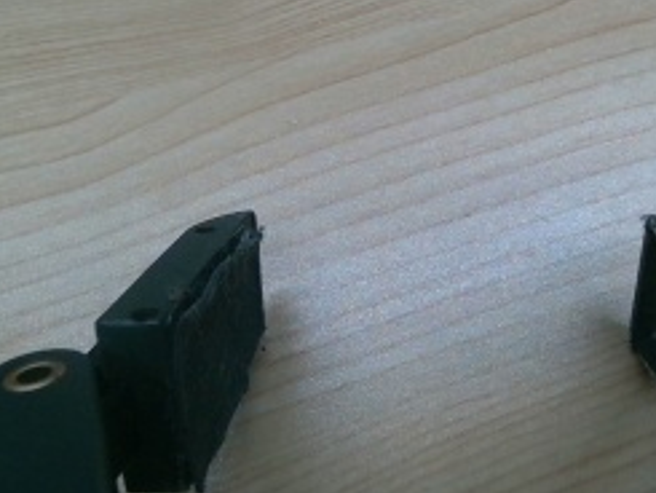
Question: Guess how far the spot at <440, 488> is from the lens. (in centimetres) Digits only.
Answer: 9.9

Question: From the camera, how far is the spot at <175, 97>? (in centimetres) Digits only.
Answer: 14.0

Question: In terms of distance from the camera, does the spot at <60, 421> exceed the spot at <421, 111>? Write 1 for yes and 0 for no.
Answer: 0

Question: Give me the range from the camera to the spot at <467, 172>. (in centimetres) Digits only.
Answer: 12.5

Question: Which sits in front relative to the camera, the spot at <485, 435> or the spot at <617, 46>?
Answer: spot at <485, 435>

